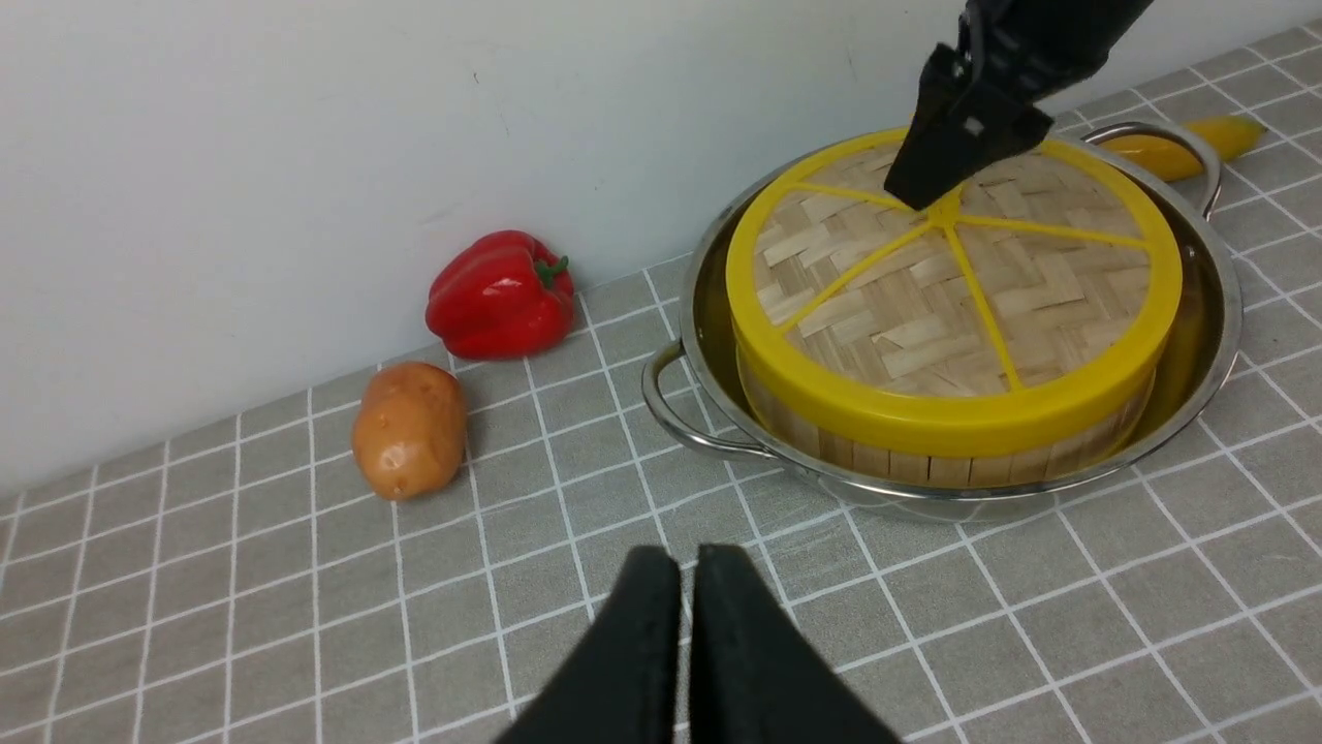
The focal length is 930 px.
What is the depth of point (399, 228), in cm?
56.4
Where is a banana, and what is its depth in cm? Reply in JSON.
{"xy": [1232, 132], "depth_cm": 59.3}
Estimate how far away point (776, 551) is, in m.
0.48
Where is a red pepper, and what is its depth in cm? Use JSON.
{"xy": [502, 290], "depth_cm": 55.6}
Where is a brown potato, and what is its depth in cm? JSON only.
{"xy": [410, 427], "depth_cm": 51.0}
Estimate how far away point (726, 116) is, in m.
0.59
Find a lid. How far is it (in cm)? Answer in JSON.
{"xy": [952, 327], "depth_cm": 44.6}
